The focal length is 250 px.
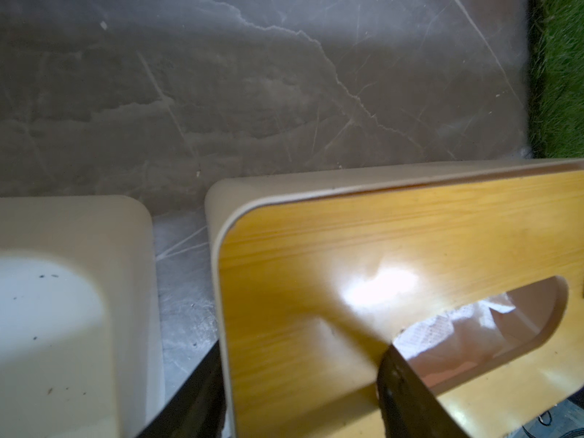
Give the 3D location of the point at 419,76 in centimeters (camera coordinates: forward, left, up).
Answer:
(18.6, -10.0, 10.5)

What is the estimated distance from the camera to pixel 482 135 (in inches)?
9.02

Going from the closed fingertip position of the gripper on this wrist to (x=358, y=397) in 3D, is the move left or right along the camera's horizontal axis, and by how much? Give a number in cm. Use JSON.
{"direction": "right", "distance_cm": 2.0}

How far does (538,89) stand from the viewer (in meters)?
0.240

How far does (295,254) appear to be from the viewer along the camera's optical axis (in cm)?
6.6

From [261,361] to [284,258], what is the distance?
28mm

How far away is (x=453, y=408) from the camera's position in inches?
4.16

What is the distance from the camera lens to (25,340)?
12.4 centimetres

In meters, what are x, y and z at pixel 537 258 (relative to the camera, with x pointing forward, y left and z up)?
(0.104, -0.107, -0.016)

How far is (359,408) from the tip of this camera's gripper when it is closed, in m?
0.027

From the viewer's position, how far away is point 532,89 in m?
0.245

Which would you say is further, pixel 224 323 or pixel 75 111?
pixel 75 111

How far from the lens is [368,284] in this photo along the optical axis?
0.076m

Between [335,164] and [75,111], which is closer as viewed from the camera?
[75,111]

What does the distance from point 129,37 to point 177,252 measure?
102 millimetres

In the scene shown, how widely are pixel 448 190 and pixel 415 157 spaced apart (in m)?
0.138

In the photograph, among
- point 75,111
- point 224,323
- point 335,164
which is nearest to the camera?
point 224,323

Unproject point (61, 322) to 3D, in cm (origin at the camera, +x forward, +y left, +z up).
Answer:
(12.8, 11.6, -4.9)

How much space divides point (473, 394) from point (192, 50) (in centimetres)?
20.5

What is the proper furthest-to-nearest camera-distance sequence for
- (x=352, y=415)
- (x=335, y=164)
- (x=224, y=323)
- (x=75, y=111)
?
(x=335, y=164), (x=75, y=111), (x=352, y=415), (x=224, y=323)

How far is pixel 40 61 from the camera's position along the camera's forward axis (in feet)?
0.349

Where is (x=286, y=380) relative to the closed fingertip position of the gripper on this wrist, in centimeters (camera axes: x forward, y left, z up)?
(-2.4, 0.5, 0.4)

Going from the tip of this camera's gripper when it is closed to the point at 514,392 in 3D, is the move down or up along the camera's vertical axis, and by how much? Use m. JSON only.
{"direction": "down", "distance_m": 0.034}

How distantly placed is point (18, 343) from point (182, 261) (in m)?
0.079

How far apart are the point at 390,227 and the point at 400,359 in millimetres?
40

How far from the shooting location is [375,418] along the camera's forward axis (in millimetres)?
89

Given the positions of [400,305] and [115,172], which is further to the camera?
[115,172]
